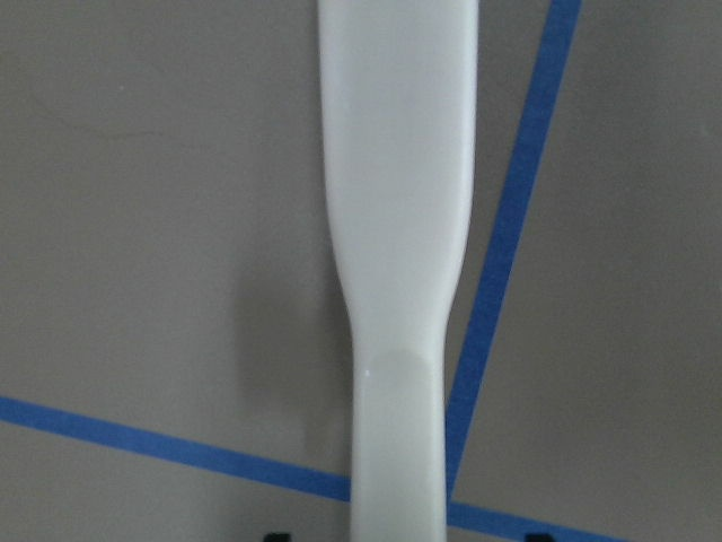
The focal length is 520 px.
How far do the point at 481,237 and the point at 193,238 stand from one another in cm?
10.4

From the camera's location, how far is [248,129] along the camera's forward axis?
18.5 centimetres

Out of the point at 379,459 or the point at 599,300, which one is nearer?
the point at 379,459

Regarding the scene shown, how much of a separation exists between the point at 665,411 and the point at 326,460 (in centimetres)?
12.7

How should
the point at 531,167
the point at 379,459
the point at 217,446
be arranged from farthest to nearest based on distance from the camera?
the point at 217,446, the point at 531,167, the point at 379,459

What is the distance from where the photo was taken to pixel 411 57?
0.153 metres

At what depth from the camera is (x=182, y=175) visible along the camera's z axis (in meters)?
0.188

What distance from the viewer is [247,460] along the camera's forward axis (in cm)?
20.2

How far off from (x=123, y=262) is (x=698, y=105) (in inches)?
8.29

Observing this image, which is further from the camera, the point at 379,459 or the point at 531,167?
the point at 531,167

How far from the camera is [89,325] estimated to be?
7.80 inches

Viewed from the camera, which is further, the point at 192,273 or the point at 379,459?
the point at 192,273

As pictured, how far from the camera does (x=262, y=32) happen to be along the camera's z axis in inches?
7.09

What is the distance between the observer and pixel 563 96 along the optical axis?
0.178 m

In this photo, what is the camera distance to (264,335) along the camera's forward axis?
19.5 centimetres

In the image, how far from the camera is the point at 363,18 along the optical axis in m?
0.154

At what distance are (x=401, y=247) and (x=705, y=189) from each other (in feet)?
0.364

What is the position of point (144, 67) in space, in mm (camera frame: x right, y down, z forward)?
(-77, -71, 184)

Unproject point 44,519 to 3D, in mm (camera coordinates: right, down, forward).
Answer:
(-129, 102, 211)

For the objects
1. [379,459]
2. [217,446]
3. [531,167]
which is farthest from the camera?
[217,446]

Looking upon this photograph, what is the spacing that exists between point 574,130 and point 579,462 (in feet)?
0.398

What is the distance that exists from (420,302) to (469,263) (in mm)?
36

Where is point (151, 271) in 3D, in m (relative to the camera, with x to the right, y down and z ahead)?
(-0.078, 0.001, 0.194)
